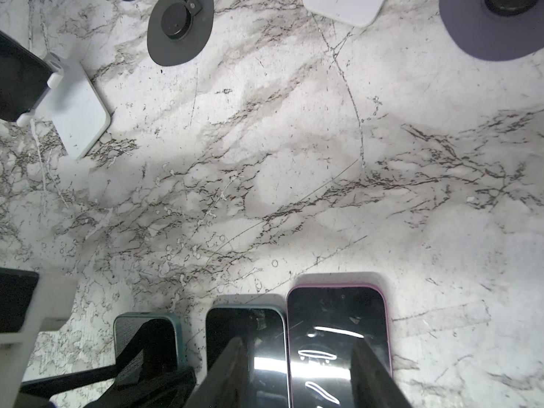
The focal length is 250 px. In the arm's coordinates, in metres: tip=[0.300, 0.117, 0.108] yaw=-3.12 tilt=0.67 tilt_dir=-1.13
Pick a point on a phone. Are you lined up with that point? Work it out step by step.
Phone: pixel (334, 316)
Where the gripper would land if lowered vertically: (330, 306)
Offset right in the image ≈ 0.003 m
Offset up in the image ≈ -0.006 m
Image right, in the arm's axes = (cos(yaw), sin(yaw)) = (cos(-3.12), sin(-3.12)) = (-1.000, -0.022)
Image up, in the arm's axes = (-sin(yaw), cos(yaw)) = (0.022, -1.000)
Move = offset right * image right + offset up * image up = 0.003 * (-1.000, -0.022) + (-0.006) * (0.022, -1.000) = (-0.003, 0.006) m
Goal = tip + move = (0.300, 0.117) + (-0.003, 0.006) = (0.297, 0.123) m
Length of the move = sqrt((-0.003)^2 + 0.006^2) = 0.007 m
Lined up (within 0.02 m)? 0.007 < 0.02, so yes
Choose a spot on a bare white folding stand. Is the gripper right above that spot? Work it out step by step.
Bare white folding stand: pixel (358, 14)
Where the gripper would land if lowered vertically: (330, 306)
Offset right in the image ≈ 0.028 m
Offset up in the image ≈ 0.204 m
Image right, in the arm's axes = (cos(yaw), sin(yaw)) = (cos(-3.12), sin(-3.12)) = (-1.000, -0.022)
Image up, in the arm's axes = (-sin(yaw), cos(yaw)) = (0.022, -1.000)
Move = offset right * image right + offset up * image up = 0.028 * (-1.000, -0.022) + 0.204 * (0.022, -1.000) = (-0.024, -0.205) m
Goal = tip + move = (0.300, 0.117) + (-0.024, -0.205) = (0.276, -0.088) m
Length of the move = sqrt((-0.024)^2 + (-0.205)^2) = 0.206 m
Lined up (within 0.02 m)? 0.206 >= 0.02, so no
